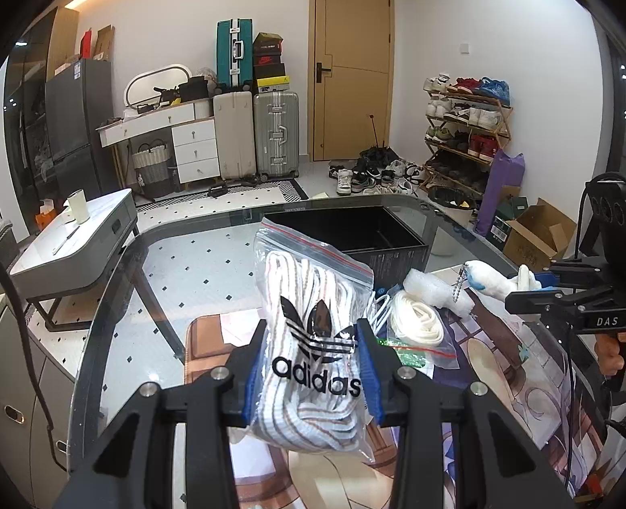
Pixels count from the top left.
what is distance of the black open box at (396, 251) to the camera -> Its depth is about 24.5 cm.
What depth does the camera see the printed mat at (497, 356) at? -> 20.5 cm, roughly.
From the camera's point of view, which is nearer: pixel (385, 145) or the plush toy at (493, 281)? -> Looks like the plush toy at (493, 281).
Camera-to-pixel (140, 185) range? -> Roughly 170.7 cm.
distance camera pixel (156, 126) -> About 138.8 cm.
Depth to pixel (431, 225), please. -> Roughly 52.2 cm from the viewpoint.
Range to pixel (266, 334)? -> Roughly 9.4 cm.
